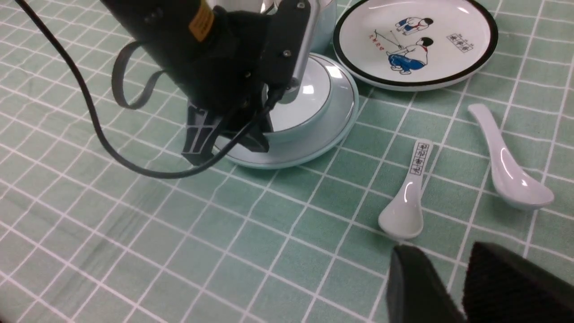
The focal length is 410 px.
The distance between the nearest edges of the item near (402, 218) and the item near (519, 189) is 0.05 m.
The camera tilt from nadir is 38°.
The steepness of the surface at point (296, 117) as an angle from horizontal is 9°.
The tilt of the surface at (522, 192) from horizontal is 17°.
